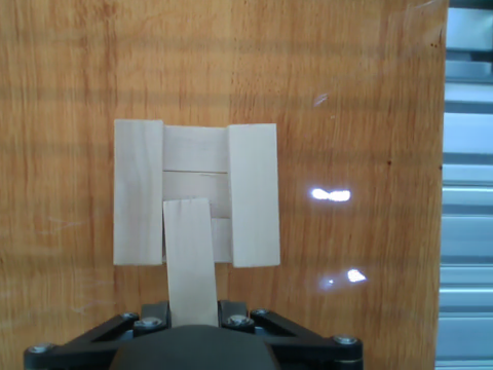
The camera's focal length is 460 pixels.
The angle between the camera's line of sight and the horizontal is 79°.
